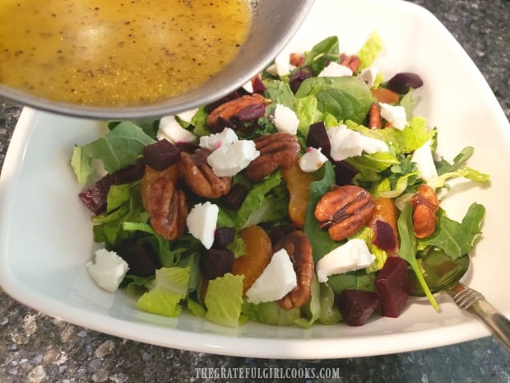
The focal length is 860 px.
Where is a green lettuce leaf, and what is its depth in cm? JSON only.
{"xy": [412, 249], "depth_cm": 38.1}
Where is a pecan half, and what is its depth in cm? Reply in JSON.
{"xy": [299, 267], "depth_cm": 36.1}
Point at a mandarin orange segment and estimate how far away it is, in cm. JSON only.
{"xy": [252, 255], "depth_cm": 37.2}
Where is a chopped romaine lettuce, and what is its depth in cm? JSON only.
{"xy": [224, 300], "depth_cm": 35.2}
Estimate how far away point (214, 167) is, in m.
0.38
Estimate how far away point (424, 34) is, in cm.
44.7
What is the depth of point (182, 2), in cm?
35.7
